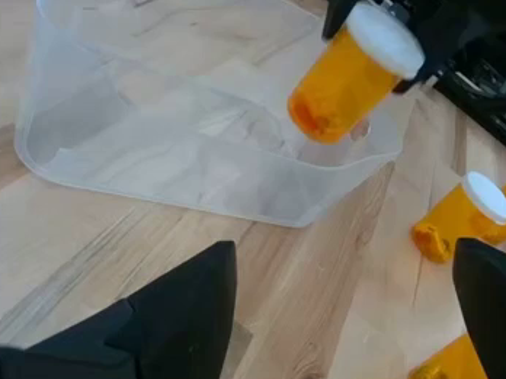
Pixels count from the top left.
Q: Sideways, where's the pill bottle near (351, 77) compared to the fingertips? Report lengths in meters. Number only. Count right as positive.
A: 0.011
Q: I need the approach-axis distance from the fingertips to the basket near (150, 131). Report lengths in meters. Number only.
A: 0.109
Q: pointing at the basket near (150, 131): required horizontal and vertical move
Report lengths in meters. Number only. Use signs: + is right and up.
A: (-0.081, 0.003)
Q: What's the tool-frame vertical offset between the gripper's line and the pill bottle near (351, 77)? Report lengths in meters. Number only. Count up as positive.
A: 0.023
